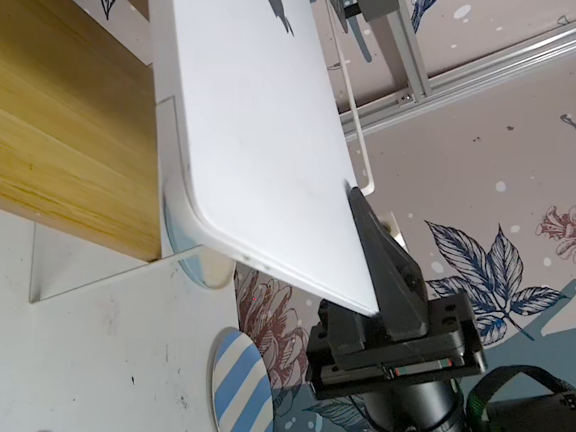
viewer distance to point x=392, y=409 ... 0.277 metres
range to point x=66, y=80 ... 0.358 metres
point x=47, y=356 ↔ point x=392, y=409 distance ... 0.365 metres
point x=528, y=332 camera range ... 0.756 metres
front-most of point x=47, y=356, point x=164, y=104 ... point x=164, y=104
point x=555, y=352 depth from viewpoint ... 0.737 metres
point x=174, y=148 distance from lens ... 0.115 metres
